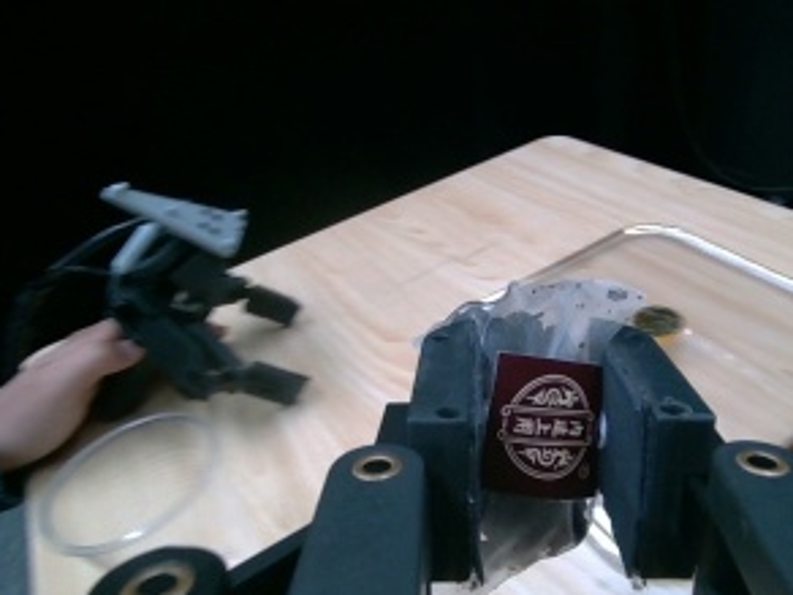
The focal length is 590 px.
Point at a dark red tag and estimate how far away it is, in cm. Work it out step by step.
Position in the image: (541, 441)
Endpoints: (536, 496), (552, 359)
Span in pixels = sqrt((552 - 536)^2 + (496 - 359)^2) = 138 px
Physical span ≈ 2.2 cm
Depth = focal length * physical span / span in pixels = 590 * 2.2 / 138 = 9.4 cm
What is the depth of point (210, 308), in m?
0.408
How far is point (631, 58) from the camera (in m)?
1.512
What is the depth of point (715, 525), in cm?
6.8
